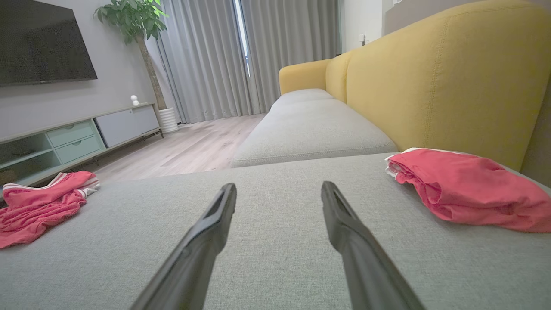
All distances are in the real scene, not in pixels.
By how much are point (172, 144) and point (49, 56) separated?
1356 millimetres

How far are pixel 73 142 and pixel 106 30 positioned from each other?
1760 mm

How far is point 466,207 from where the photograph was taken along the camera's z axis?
0.776ft

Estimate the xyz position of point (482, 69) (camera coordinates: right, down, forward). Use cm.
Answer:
(48.8, -24.2, 47.5)

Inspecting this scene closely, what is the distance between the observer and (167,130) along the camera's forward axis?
3269 mm

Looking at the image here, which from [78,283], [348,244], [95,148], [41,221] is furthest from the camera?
[95,148]

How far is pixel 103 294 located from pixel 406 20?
5.629ft

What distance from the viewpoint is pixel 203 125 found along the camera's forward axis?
11.404 ft

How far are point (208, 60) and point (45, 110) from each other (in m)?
2.371

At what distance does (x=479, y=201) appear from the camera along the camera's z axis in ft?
0.759

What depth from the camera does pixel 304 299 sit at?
196 millimetres

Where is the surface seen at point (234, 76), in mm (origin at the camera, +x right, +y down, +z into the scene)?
(-713, -1651, 3638)

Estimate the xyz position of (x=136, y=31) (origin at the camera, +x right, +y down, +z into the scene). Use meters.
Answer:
(-1.906, -1.933, 2.815)

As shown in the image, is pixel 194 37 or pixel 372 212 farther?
pixel 194 37

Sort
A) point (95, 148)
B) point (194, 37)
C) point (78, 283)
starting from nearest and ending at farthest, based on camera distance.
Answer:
point (78, 283), point (95, 148), point (194, 37)

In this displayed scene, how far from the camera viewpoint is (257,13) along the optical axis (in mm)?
3226

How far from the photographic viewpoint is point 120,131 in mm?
2314

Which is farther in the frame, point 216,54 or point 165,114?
point 216,54

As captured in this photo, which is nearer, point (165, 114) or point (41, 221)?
point (41, 221)

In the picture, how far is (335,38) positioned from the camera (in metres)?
3.251

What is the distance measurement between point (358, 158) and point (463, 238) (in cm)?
26.9

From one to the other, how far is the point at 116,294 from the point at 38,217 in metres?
0.313

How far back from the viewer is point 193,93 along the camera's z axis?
3.821 m
